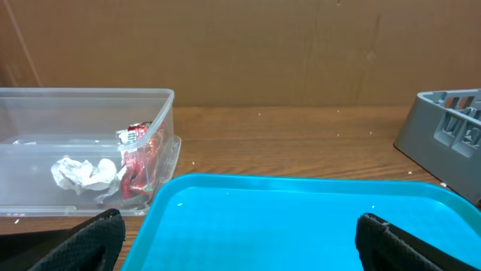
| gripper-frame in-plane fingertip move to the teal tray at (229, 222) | left: 1.4 centimetres / down: 15.5 centimetres |
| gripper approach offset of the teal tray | 15.2 centimetres |
